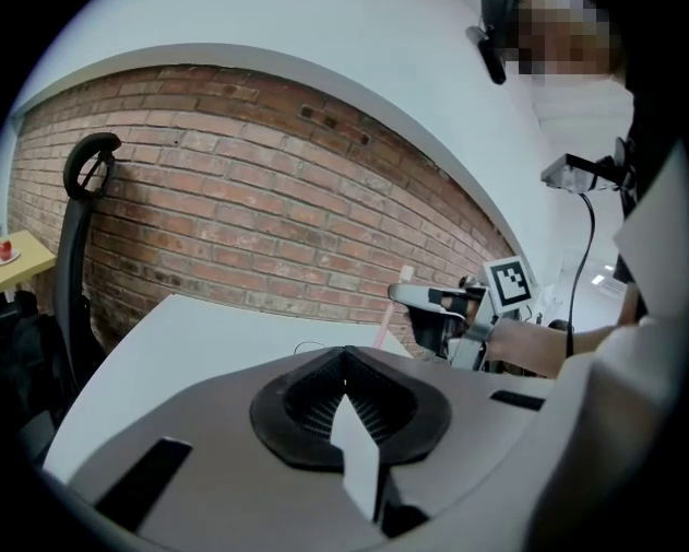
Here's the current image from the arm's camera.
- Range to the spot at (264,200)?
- about 39.7cm
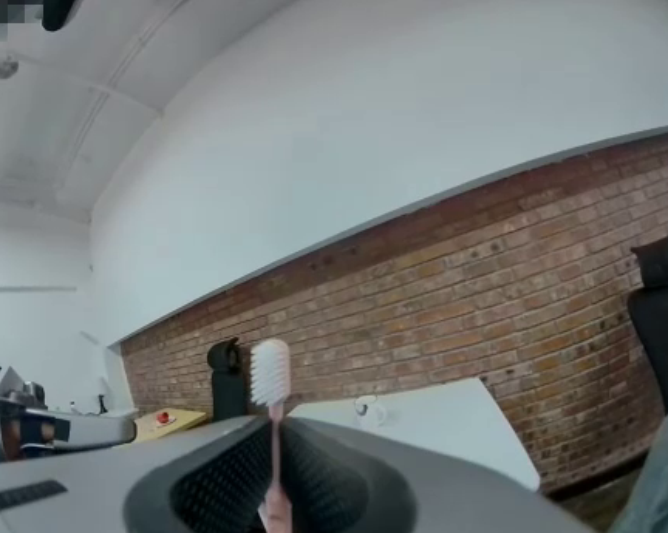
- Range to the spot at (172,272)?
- about 118.2cm
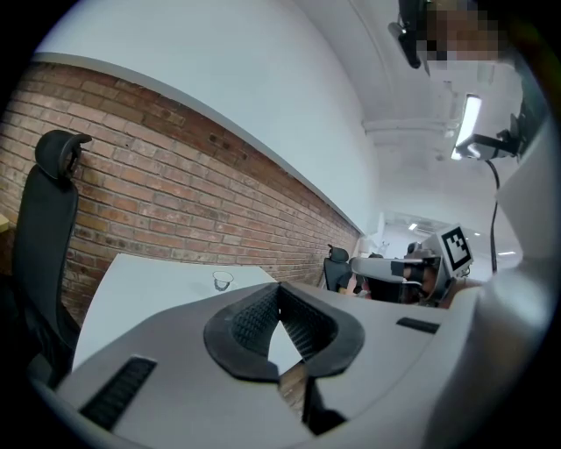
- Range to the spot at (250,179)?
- about 72.1cm
